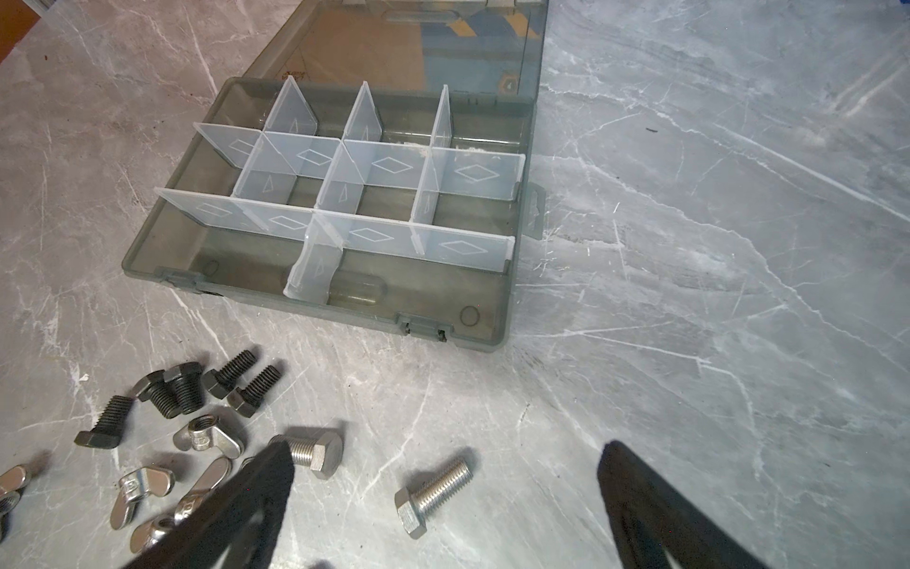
Which horizontal direction does the silver bolt located at column 415, row 504 take toward the black bolt located at column 219, row 380 in this image, right or left? left
Which way in the image, up or down, should the robot move the black bolt located at column 219, row 380 to put it at the silver bolt located at column 415, row 504? down
Is the dark grey plastic organiser case located at column 352, row 202 within 50 cm of the gripper fingertips along a straight line? Yes or no? yes
To get to the dark grey plastic organiser case located at column 352, row 202, which way along the depth axis does the silver bolt located at column 415, row 504 move, closer to the camera or farther from it? farther
Is a 30 cm forward movement of the gripper going to undershoot the black bolt located at column 219, row 380 with the fingertips? Yes or no? no
